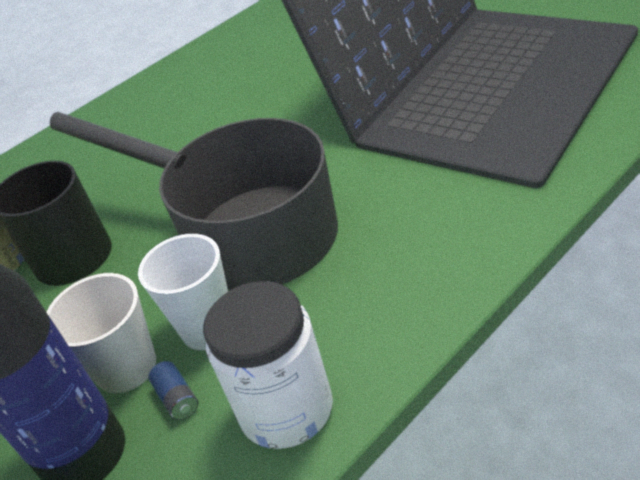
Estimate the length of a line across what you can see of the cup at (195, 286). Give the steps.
Real size ≈ 6.6 cm
Edges: (162, 311), (222, 267)
Size in the image = sqrt((222 - 162)^2 + (311 - 267)^2) = 74 px
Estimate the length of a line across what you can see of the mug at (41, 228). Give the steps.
Real size ≈ 8.8 cm
Edges: (14, 243), (91, 203)
Size in the image = sqrt((91 - 14)^2 + (243 - 203)^2) = 87 px
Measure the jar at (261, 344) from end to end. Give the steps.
Real size ≈ 13.5 cm
Edges: (235, 288), (306, 440)
Size in the image = sqrt((306 - 235)^2 + (440 - 288)^2) = 168 px
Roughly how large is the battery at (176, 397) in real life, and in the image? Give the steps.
Real size ≈ 5.5 cm
Edges: (155, 365), (189, 416)
Size in the image = sqrt((189 - 155)^2 + (416 - 365)^2) = 61 px
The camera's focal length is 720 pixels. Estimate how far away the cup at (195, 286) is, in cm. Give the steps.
Distance from the camera = focal length * real size / size in the image = 720 * 6.6 / 74 = 64.2 cm
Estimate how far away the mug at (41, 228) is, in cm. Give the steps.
Distance from the camera = focal length * real size / size in the image = 720 * 8.8 / 87 = 72.8 cm
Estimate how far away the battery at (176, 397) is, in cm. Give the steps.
Distance from the camera = focal length * real size / size in the image = 720 * 5.5 / 61 = 64.9 cm
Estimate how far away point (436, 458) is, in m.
1.403
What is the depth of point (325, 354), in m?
0.650
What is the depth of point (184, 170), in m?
0.776
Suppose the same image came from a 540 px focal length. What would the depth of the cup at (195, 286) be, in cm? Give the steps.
Distance from the camera = focal length * real size / size in the image = 540 * 6.6 / 74 = 48.2 cm
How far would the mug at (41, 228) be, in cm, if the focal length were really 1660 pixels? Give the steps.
Distance from the camera = focal length * real size / size in the image = 1660 * 8.8 / 87 = 167.9 cm
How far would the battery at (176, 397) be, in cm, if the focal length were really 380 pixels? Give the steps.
Distance from the camera = focal length * real size / size in the image = 380 * 5.5 / 61 = 34.3 cm
